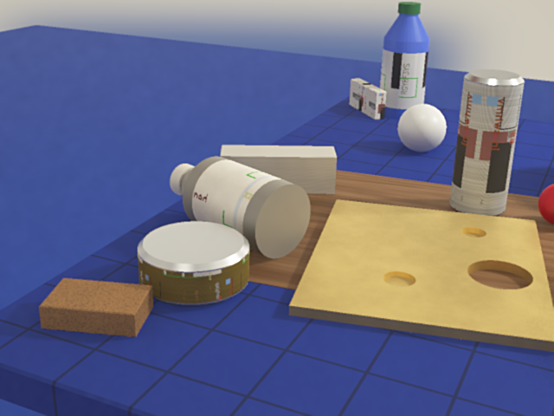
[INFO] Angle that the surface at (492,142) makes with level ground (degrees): 90
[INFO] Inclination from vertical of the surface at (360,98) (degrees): 0
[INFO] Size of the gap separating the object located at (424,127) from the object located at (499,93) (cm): 13.4
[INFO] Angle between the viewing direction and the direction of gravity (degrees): 68
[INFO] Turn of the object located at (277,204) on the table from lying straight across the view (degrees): 46
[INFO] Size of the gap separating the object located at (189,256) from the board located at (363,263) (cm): 3.9
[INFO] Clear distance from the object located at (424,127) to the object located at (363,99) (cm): 11.2
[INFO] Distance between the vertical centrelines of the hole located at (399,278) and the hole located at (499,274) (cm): 8.2
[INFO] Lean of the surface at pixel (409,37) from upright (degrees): 30
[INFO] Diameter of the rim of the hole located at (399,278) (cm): 2.5
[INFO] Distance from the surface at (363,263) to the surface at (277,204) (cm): 8.3
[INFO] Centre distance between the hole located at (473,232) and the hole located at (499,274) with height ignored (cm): 8.1
